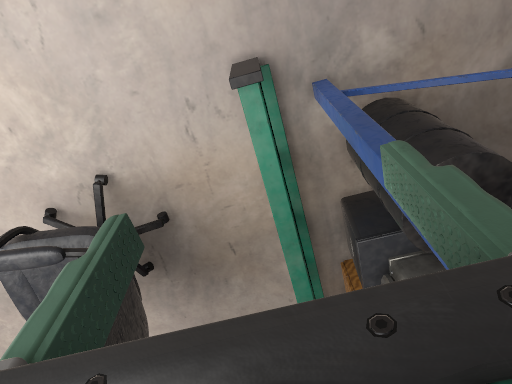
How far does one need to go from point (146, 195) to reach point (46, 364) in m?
1.86

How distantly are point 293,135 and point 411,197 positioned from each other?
1.62 m

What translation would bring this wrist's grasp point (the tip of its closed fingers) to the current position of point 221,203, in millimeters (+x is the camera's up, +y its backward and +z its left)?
(-59, -1729, 185)

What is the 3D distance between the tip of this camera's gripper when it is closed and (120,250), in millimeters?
59

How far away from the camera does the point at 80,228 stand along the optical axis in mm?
1439

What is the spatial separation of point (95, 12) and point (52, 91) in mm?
411

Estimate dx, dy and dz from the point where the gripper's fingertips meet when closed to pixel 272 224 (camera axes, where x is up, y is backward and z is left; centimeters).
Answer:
(-17.9, -180.2, -9.3)

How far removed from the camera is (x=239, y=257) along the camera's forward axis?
205.7 centimetres

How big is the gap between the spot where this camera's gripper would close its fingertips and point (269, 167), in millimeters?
1231

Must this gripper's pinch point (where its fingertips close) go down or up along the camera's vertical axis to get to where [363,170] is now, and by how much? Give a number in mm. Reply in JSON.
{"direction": "up", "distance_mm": 96}

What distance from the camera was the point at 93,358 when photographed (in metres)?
0.07

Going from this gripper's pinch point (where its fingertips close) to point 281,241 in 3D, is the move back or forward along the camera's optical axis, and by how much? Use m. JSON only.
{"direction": "forward", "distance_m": 1.360}

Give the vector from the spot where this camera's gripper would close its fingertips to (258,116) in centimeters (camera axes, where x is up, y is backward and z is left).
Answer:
(28.4, -114.6, -1.0)

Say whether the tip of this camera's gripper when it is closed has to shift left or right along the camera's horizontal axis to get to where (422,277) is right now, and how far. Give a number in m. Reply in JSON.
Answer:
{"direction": "right", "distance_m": 0.030}

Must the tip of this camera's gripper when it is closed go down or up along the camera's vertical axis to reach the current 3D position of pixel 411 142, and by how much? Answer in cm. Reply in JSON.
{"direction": "up", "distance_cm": 17.4}

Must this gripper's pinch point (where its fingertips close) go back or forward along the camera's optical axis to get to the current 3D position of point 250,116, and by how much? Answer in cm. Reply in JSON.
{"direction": "forward", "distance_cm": 114.6}

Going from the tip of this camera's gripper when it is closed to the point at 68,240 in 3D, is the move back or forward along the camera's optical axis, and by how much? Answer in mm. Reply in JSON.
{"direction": "forward", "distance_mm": 1244}

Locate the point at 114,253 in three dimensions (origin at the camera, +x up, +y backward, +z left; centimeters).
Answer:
(-2.4, -13.5, 5.5)

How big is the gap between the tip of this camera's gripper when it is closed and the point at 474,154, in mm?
1089

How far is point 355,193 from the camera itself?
1.88 metres
